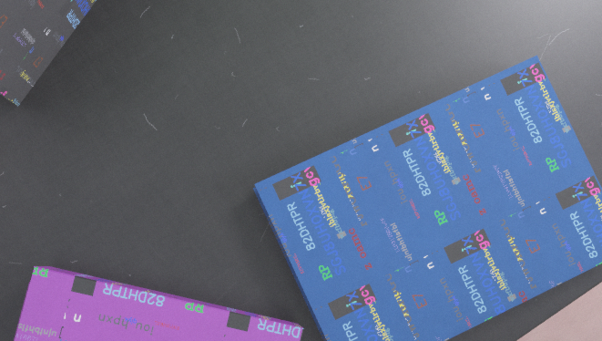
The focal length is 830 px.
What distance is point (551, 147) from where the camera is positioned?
580 millimetres

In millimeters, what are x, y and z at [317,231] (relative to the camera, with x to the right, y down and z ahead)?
(11, 41, 558)

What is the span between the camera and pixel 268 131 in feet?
1.944

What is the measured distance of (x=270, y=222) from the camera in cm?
58.4

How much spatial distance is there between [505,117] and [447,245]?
0.099 meters

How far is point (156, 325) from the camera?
1.714ft

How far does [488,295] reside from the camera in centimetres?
56.4

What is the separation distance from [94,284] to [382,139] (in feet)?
0.696

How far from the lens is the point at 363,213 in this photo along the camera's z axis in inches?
22.14

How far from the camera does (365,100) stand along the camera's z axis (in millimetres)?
602

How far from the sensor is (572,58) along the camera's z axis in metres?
0.620

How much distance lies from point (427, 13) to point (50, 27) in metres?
0.266

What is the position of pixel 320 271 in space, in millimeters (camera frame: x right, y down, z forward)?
(13, 67, 555)

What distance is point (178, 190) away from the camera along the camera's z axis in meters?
0.582

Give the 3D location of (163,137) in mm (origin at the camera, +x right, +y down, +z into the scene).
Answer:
(-97, -23, 585)
